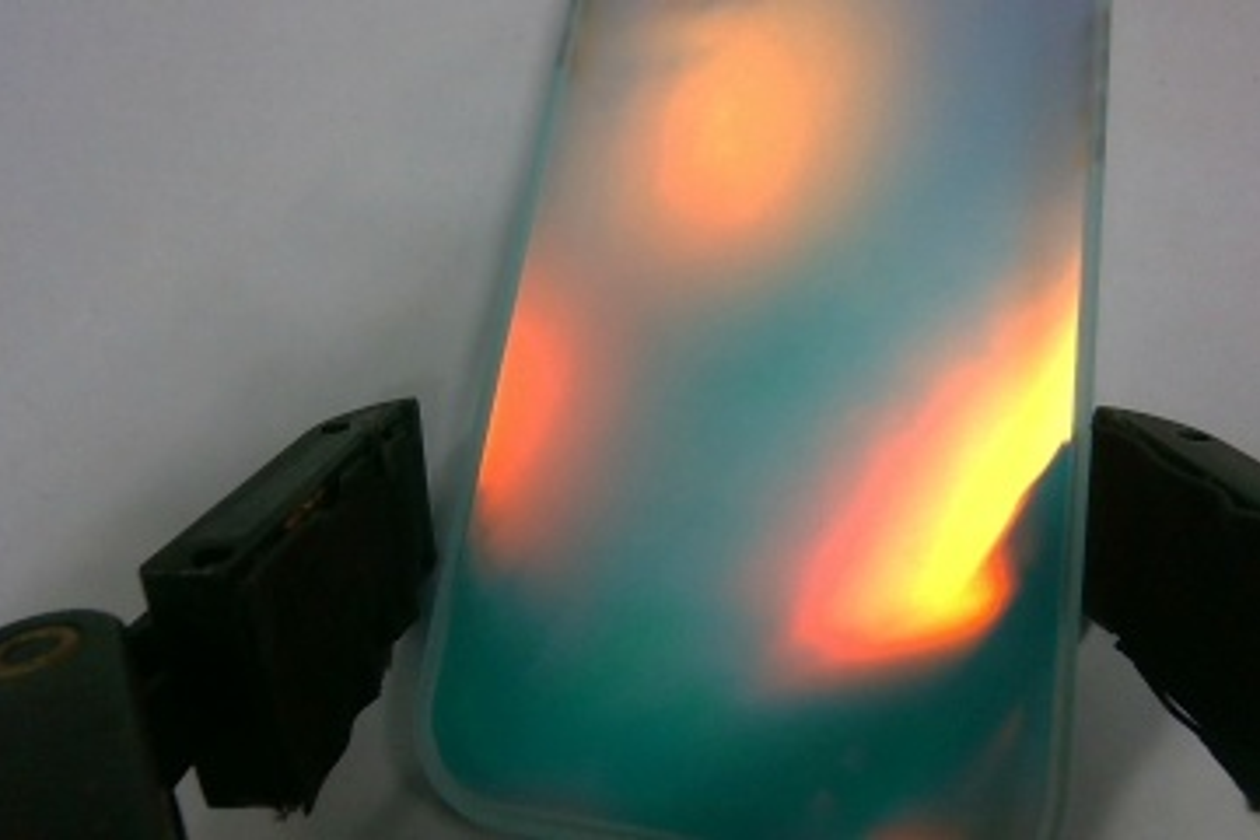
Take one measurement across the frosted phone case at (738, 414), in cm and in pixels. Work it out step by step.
True span ~ 7.5 cm
Edge pixels: (489, 406), (1073, 427)
Span in the image = sqrt((1073 - 489)**2 + (427 - 406)**2) = 584 px
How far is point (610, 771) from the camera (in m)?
0.085
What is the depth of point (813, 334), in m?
0.103
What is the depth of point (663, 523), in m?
0.091
